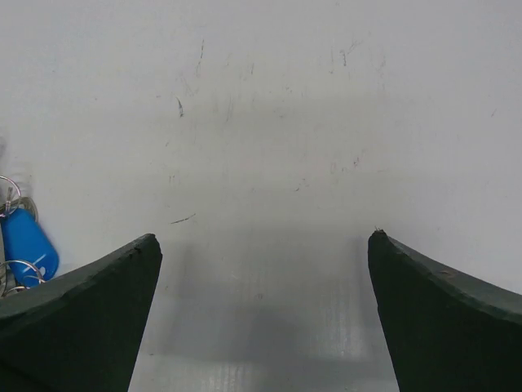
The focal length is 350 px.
The blue-tagged key at (27, 244) lies ahead of the gripper tips, along the gripper axis, by 0.018 m.
Centering the tool tip on the blue-tagged key at (27, 244) calls for a sideways translation of 0.126 m left.
